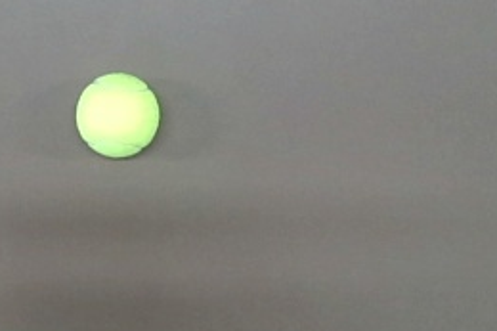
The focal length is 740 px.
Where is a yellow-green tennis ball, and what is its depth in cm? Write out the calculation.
Position in the image: (117, 110)
Opposite edges: (89, 86), (147, 144)
Span in the image = sqrt((147 - 89)^2 + (144 - 86)^2) = 82 px
True span ≈ 6.4 cm
Depth = focal length * true span / span in the image = 740 * 6.4 / 82 = 57.8 cm
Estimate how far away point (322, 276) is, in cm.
63.4
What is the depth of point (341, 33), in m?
0.60
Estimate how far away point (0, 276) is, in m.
0.65
